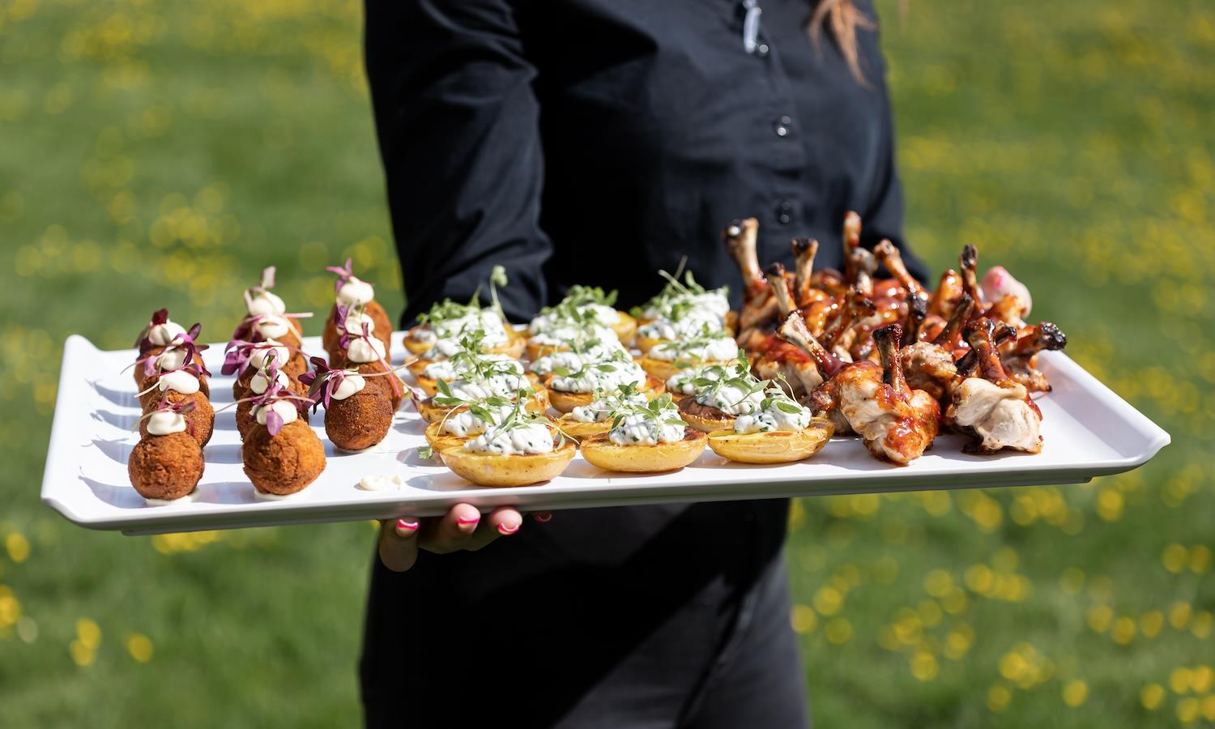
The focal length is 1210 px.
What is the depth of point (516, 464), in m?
2.131
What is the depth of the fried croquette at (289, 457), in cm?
206.2
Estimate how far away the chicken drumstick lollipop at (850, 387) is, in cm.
225.0
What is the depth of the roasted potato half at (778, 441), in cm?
220.7
